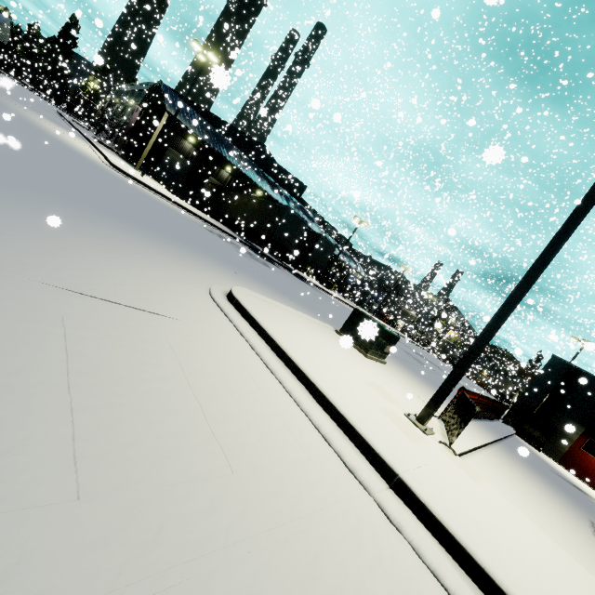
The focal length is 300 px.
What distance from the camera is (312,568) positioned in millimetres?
1993

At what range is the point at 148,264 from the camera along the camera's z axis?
565cm

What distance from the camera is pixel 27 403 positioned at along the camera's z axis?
185 cm

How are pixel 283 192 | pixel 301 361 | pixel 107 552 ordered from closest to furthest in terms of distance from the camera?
pixel 107 552
pixel 301 361
pixel 283 192

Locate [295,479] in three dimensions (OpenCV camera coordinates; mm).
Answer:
(-21, 1637, 2680)

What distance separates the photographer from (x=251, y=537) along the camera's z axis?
1.93 m

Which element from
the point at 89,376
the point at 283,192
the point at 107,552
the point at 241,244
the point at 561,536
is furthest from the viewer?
the point at 283,192

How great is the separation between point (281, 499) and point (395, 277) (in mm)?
67105

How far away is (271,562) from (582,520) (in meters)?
10.1

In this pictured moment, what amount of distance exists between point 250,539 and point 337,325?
1233 centimetres

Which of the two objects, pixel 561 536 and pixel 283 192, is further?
pixel 283 192

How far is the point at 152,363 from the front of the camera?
298cm

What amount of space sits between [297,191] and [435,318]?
181ft

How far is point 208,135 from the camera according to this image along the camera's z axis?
93.6 ft

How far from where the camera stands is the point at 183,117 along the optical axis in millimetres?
25922

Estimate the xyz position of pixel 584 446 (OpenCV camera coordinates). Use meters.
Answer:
(15.29, 7.95, 15.86)

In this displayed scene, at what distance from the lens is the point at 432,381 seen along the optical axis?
14.4 metres

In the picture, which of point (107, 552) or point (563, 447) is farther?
point (563, 447)

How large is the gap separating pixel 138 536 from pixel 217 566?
463 millimetres

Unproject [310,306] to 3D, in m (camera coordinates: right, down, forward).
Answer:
(0.62, 0.43, 14.63)

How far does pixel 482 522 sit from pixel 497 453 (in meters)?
6.76

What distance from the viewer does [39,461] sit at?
161cm

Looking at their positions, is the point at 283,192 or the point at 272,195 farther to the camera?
the point at 283,192
